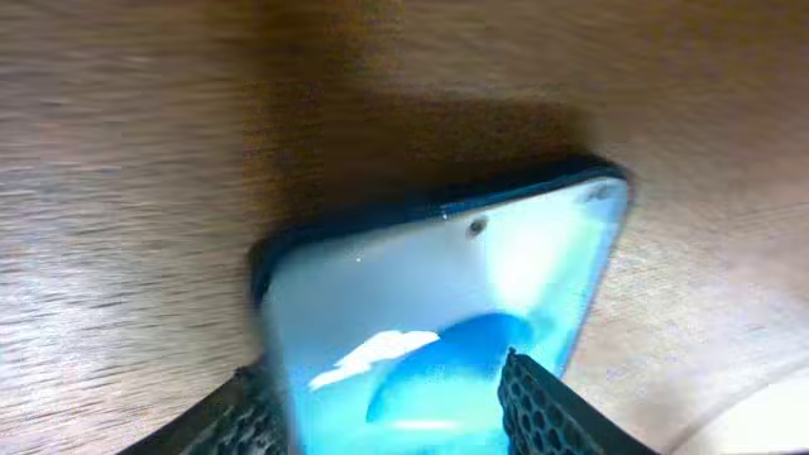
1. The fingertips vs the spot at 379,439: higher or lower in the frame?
higher
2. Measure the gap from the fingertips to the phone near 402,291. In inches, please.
0.9
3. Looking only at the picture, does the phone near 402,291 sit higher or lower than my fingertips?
higher
